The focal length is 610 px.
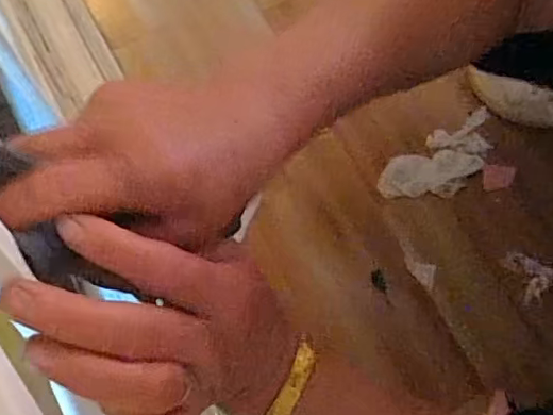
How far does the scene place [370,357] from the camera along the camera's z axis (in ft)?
2.396

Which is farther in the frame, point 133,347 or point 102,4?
point 102,4

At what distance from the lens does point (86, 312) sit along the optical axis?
223mm

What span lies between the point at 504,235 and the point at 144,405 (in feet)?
2.115

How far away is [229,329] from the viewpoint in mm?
266

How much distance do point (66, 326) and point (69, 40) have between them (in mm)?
610

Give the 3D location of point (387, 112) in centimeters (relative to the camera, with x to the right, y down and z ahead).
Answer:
(15.1, -13.0, 83.4)

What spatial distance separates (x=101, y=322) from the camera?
0.225m

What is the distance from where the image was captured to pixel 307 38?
821 millimetres

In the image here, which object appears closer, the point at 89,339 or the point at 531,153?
the point at 89,339

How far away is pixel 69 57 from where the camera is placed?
73.3 cm

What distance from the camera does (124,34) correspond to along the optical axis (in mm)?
791

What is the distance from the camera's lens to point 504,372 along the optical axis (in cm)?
71.7

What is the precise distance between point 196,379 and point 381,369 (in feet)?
1.680

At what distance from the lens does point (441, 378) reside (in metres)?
0.723

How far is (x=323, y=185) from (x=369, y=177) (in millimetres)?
60

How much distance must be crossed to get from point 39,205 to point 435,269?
0.615m

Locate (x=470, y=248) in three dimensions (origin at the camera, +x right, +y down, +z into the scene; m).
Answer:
(0.244, 0.052, 0.777)

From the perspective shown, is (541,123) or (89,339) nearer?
(89,339)

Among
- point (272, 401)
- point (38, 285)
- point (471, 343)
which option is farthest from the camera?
point (471, 343)

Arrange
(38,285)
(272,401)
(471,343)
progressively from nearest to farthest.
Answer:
(38,285) < (272,401) < (471,343)

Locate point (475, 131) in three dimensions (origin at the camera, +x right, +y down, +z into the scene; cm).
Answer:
(26.3, -10.0, 81.5)

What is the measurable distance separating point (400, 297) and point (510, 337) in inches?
5.28
